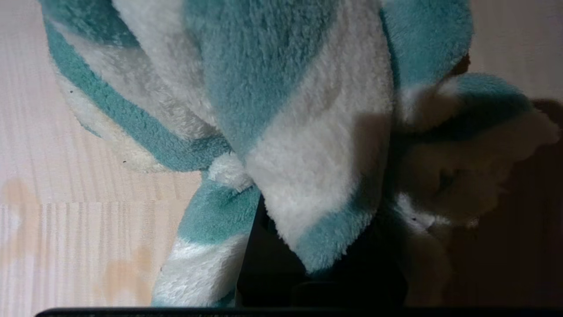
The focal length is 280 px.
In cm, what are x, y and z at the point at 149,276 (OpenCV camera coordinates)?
(-8.3, 7.2, 17.5)

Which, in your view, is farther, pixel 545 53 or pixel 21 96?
pixel 21 96

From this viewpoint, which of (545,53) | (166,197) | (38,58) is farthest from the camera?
(38,58)

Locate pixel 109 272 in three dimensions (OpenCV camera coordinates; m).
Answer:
(-0.114, 0.074, 0.185)

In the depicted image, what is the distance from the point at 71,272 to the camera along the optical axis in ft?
0.64

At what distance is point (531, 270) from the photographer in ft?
0.38

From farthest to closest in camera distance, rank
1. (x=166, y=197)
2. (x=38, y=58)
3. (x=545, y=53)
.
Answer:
1. (x=38, y=58)
2. (x=166, y=197)
3. (x=545, y=53)

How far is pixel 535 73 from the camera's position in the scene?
4.53 inches

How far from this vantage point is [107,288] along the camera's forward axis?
185 mm

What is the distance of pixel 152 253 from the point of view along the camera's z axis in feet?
0.57

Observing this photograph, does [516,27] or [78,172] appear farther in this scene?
[78,172]

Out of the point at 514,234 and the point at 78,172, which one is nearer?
the point at 514,234

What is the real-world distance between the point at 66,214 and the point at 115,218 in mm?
45

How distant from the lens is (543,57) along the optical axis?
11.4 centimetres

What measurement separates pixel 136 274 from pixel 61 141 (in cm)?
10.8

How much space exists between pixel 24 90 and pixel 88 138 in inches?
2.92

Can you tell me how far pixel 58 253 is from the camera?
0.20m

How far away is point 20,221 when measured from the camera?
0.689 ft

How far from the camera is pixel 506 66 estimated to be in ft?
0.39

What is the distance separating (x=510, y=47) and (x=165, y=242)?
0.20 m

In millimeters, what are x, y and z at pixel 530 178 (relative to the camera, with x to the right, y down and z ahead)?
(103, 7, 116)

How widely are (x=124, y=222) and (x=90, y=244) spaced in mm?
34
